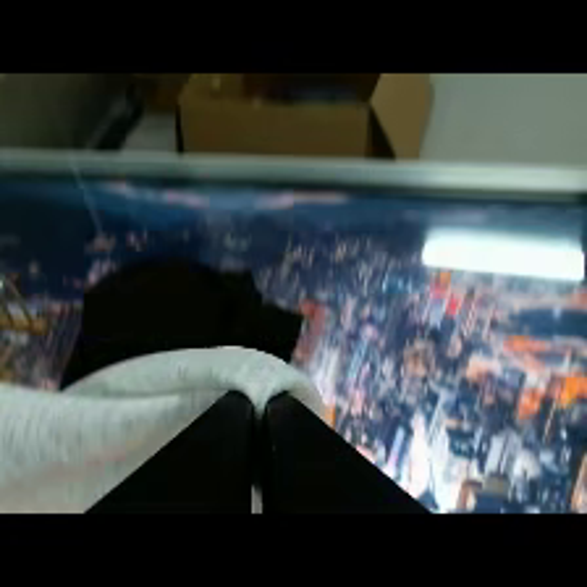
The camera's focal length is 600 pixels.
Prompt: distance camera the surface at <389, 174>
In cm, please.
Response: 107.7

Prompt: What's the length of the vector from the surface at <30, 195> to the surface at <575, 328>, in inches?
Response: 43.1

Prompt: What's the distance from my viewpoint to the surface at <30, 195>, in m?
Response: 1.316

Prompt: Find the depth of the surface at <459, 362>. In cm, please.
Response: 87.8

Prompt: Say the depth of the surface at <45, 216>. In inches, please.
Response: 49.4

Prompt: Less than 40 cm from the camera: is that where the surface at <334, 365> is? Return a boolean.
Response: False

